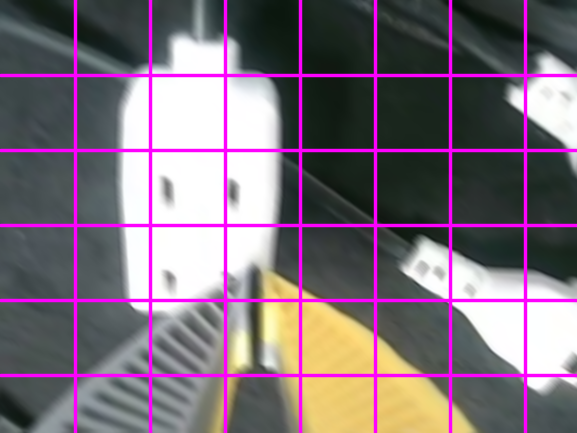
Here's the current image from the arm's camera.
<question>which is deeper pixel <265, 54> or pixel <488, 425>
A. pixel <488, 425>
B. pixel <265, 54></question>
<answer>A</answer>
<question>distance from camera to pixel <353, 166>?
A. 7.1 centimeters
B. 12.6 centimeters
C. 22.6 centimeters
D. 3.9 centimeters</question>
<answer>B</answer>
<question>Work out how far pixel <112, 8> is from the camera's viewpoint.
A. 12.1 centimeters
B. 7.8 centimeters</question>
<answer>A</answer>
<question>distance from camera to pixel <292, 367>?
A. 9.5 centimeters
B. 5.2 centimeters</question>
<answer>A</answer>
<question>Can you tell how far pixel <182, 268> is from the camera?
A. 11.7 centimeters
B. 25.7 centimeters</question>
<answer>A</answer>
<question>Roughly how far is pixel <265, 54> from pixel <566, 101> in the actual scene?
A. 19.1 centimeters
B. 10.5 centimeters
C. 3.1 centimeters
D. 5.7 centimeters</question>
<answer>D</answer>
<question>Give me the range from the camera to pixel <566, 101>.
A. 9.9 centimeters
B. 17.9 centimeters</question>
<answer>A</answer>
